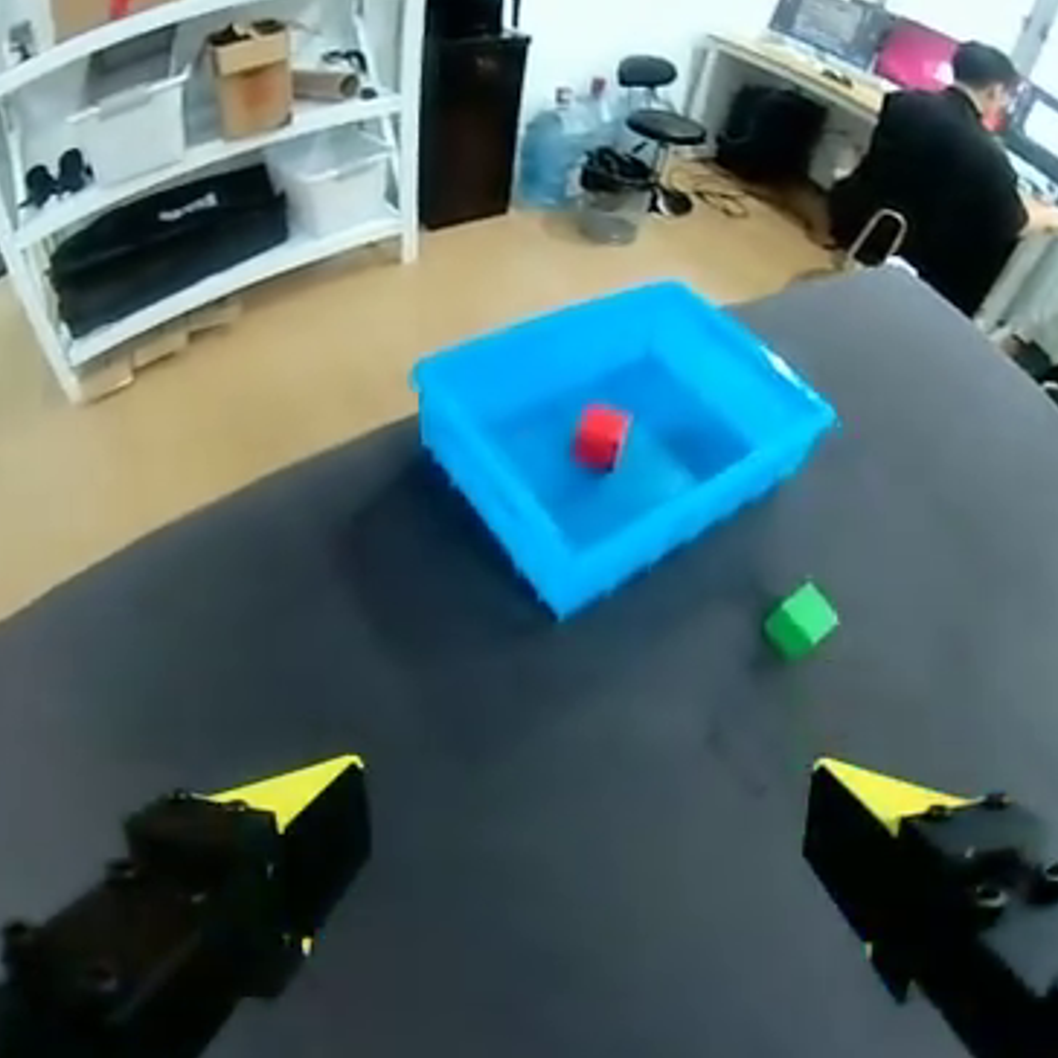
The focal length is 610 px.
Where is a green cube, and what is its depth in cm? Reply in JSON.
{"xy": [800, 620], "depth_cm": 33.8}
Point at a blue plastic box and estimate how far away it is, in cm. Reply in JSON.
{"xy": [722, 417], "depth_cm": 45.6}
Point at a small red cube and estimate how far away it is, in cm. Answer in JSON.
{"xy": [606, 428], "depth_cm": 38.7}
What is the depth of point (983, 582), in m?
0.419
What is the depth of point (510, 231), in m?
1.885
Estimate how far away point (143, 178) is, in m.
0.940
